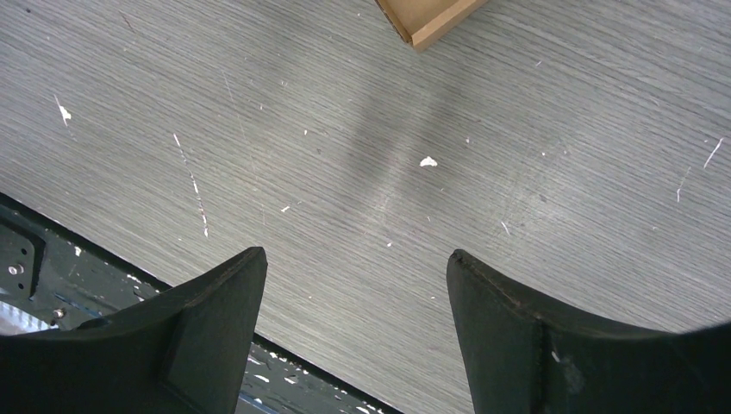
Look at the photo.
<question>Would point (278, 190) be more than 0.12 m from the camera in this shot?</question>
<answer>Yes.</answer>
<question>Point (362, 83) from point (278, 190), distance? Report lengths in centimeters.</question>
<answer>10 cm.</answer>
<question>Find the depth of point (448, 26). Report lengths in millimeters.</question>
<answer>195 mm.</answer>
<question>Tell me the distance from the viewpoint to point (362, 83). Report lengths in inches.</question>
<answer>9 in.</answer>
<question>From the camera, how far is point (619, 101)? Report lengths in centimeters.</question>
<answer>20 cm.</answer>
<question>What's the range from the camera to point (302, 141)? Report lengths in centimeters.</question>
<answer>25 cm.</answer>
